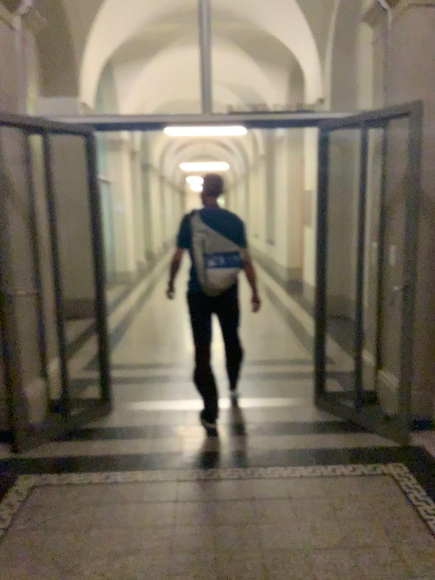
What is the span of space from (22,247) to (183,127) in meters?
1.43

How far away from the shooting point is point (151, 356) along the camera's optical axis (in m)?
4.99

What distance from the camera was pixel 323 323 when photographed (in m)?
3.81

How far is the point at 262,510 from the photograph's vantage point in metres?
2.49

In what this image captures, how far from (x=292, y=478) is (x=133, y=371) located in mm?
2185

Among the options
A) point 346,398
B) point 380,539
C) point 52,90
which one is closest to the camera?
point 380,539

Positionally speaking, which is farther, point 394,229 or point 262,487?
point 394,229

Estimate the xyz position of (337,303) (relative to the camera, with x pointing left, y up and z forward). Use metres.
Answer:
(-0.92, -0.15, 3.75)

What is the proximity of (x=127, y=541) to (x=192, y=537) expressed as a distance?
1.00ft

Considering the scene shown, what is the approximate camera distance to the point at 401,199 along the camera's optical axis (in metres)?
3.35

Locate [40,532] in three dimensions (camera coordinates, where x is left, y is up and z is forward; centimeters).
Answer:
(85, -120, 237)

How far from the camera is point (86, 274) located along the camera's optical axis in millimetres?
4285

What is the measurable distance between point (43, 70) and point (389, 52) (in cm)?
263

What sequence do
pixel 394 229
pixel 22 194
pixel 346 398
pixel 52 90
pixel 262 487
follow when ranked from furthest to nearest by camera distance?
1. pixel 52 90
2. pixel 346 398
3. pixel 394 229
4. pixel 22 194
5. pixel 262 487

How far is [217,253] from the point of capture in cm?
344

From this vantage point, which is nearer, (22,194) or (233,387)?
(22,194)

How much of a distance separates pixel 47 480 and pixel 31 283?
139 centimetres

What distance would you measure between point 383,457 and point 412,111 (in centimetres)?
217

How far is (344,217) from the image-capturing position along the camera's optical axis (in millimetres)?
3695

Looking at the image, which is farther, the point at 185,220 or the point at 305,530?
the point at 185,220

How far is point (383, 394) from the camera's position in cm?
346

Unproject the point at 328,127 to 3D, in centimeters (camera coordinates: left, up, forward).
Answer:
(-79, 110, 346)

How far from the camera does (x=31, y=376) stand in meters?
3.45
